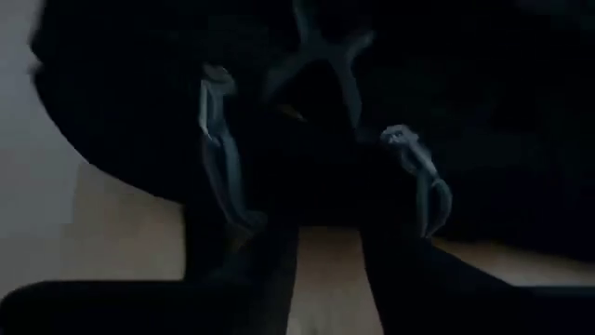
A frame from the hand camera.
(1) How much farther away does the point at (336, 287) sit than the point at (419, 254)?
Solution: About 10.1 cm.
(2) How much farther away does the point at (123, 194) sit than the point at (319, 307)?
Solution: About 3.7 cm.
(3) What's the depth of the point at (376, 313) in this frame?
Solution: Its depth is about 16.5 cm.
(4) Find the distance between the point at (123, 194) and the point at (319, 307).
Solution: I get 14.7 cm.
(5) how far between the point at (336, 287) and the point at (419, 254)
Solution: 11.2 cm
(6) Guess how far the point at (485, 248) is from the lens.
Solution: It's roughly 17.5 cm from the lens.
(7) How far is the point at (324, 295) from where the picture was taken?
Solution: 17.0 cm, roughly.
